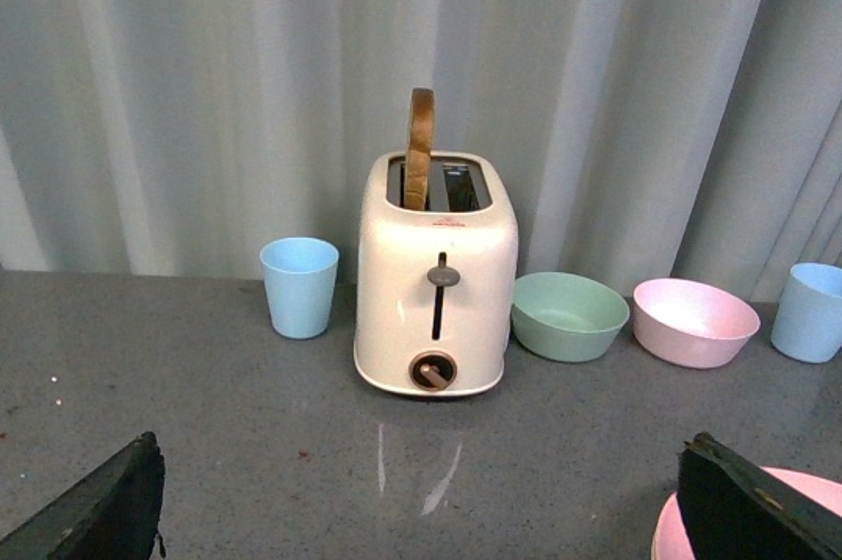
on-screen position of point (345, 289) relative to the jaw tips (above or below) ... above
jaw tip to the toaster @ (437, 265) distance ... 38.6 cm
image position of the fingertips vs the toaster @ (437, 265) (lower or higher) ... lower
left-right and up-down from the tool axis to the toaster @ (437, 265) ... right by 4.9 cm, then down by 13.0 cm
